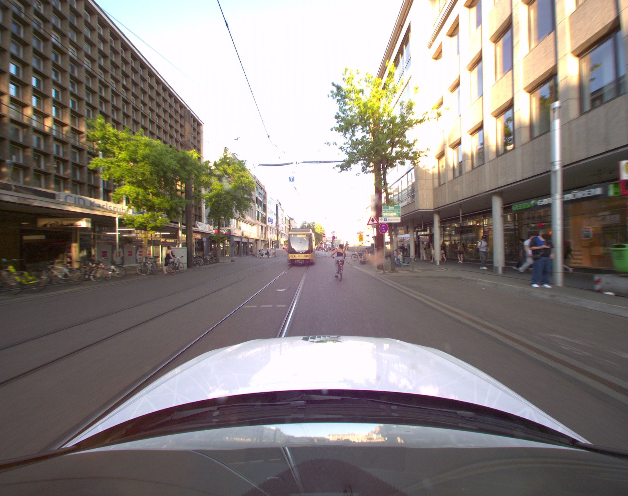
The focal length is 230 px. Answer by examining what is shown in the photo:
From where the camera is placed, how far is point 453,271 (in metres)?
12.5

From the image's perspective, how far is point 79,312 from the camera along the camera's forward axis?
235 inches

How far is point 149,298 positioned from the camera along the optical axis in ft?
25.5

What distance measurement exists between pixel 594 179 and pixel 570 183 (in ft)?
2.29

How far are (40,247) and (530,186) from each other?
26.9 m

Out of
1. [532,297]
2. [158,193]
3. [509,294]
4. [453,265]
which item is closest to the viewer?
[532,297]

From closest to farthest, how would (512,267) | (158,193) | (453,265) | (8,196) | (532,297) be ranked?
(532,297), (8,196), (512,267), (158,193), (453,265)

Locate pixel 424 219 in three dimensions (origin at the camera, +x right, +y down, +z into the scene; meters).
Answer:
(9.94, -2.49, 22.04)

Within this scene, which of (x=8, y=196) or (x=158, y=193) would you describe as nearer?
(x=8, y=196)

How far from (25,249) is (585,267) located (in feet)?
99.9

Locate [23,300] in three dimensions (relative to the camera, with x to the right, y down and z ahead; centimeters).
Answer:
(-903, 164, 720)

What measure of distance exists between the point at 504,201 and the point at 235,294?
1509 cm

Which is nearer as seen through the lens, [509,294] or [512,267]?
[509,294]

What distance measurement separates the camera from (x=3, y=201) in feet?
29.2

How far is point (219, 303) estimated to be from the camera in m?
6.69

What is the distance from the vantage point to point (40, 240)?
1720cm

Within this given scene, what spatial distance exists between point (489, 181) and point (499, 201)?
3396 millimetres

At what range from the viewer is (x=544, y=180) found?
9.14 metres

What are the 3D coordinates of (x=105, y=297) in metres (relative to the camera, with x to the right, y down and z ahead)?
(-7.00, 1.64, 7.71)

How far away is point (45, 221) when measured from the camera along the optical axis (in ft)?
41.0

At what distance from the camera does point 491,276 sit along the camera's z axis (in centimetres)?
1010

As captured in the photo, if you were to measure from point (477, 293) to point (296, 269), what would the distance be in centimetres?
1155

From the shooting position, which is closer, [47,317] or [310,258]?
[47,317]
